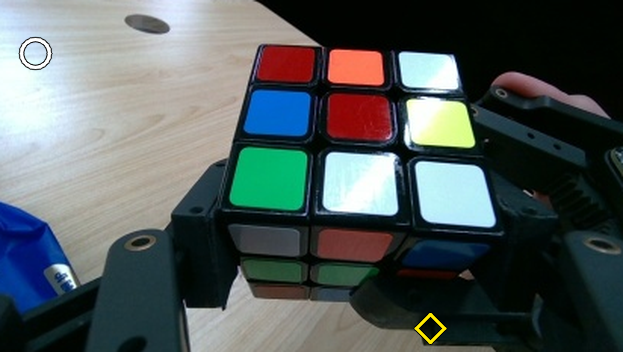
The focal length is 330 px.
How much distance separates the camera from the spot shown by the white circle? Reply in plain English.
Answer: Somewhere near 11.3 inches.
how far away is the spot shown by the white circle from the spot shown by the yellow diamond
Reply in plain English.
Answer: ~14.6 inches
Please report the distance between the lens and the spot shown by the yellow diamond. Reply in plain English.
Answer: 3.6 inches, roughly.
